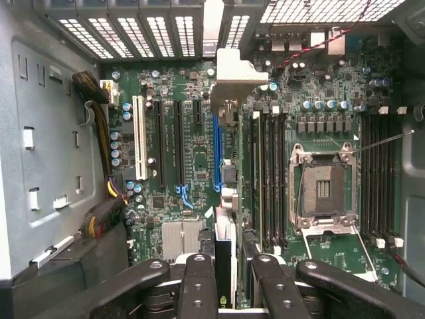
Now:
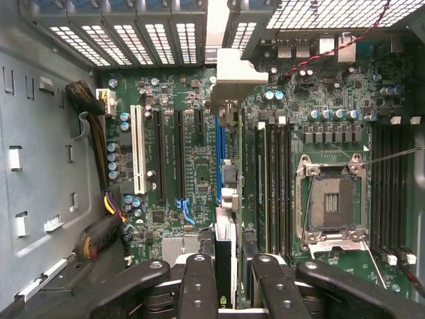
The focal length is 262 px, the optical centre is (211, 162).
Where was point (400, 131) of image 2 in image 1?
[388, 121]
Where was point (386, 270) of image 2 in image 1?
[375, 253]
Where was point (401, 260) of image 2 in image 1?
[389, 243]
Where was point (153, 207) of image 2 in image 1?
[153, 193]
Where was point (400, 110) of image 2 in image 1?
[388, 101]
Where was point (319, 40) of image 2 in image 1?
[310, 34]
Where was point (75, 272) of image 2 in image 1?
[82, 247]
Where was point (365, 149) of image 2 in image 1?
[355, 138]
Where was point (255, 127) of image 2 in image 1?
[251, 117]
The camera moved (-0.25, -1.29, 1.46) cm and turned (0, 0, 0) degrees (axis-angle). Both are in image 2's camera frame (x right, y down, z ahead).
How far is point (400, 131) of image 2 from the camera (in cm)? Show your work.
In image 1: (388, 121)
Lens distortion: small
Corrected for the turn = (388, 121) rotated by (0, 0, 0) degrees = (388, 121)
Shift in x = 388 - 400 = -12 px
Pixels from centre = 388 - 211 = 177 px
Depth = (focal length · move right - pixels from centre · move ahead) / shift = (262 · (-0.25) - 177 · 1.46) / (-12) = (-65.5 - 258.42) / (-12) = -323.92 / (-12) = 27.0 cm
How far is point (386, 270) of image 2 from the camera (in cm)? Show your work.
In image 1: (375, 253)
Lens distortion: small
Corrected for the turn = (375, 253) rotated by (0, 0, 0) degrees = (375, 253)
Shift in y = 253 - 270 = -17 px
Pixels from centre = 253 - 162 = 91 px
Depth = (focal length · move down - pixels from centre · move ahead) / shift = (262 · (-1.29) - 91 · 1.46) / (-17) = (-337.98 - 132.86) / (-17) = -470.84 / (-17) = 27.7 cm
